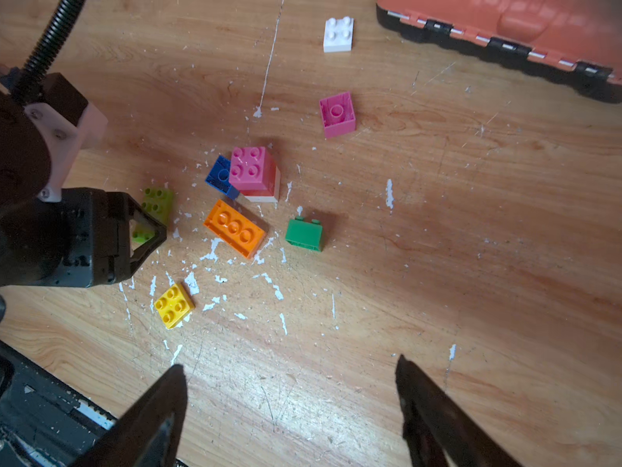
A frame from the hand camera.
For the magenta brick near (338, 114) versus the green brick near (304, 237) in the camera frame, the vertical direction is up.
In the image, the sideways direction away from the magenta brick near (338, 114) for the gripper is left.
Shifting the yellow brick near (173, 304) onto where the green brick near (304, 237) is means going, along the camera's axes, 13.6 centimeters right, 6.7 centimeters up and 3.8 centimeters back.
